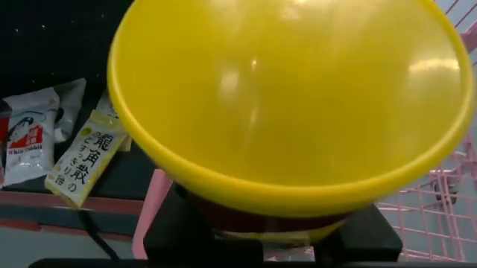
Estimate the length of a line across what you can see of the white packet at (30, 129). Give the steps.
Real size ≈ 20.6 cm
Edge pixels: (30, 92), (31, 179)
Apparent size = √((31 - 30)² + (179 - 92)²) = 87 px
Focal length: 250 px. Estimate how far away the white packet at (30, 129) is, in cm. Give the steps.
Distance = focal length × real size / apparent size = 250 × 20.6 / 87 = 59.2 cm
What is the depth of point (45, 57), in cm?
57.5
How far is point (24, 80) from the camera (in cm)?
67.0
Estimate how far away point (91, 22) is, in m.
0.462
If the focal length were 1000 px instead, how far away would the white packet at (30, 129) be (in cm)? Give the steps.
Distance = focal length × real size / apparent size = 1000 × 20.6 / 87 = 236.8 cm
